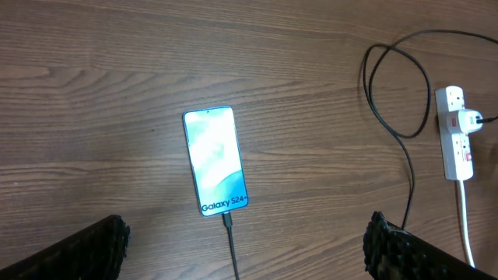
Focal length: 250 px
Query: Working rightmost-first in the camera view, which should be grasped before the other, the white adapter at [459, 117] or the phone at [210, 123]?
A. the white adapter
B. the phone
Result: A.
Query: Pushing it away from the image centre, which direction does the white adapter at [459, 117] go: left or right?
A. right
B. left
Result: A.
